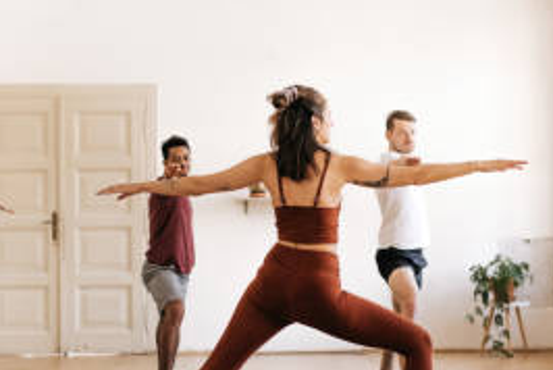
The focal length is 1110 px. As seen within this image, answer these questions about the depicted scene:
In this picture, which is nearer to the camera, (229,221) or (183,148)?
(183,148)

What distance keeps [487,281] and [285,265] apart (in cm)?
585

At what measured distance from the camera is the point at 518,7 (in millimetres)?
10280

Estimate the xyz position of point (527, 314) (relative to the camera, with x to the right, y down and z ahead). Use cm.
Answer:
(228, 118, 1009)

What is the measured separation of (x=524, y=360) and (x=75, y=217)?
4147 mm

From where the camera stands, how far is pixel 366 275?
10.1 metres

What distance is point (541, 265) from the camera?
10107mm

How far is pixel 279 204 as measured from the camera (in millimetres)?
4215

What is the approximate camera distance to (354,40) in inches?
403

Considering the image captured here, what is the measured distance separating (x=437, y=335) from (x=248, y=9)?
3451mm

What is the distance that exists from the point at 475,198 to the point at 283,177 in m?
6.22

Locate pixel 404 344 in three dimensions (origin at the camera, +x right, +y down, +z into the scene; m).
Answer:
(0.48, 0.60, 4.17)

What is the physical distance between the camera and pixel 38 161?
33.1 feet

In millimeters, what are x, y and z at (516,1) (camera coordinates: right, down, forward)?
(2231, -1709, 10280)

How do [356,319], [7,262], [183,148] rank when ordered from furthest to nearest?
[7,262] → [183,148] → [356,319]

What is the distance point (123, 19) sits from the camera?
1021cm

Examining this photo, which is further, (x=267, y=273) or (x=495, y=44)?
(x=495, y=44)

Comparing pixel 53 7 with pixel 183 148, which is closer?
pixel 183 148

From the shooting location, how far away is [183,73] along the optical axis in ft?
33.4

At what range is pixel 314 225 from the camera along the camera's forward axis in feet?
13.7

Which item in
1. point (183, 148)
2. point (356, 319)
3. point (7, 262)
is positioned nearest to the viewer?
point (356, 319)

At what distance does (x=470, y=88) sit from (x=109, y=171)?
3.41 meters

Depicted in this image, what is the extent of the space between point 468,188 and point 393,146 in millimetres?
3839
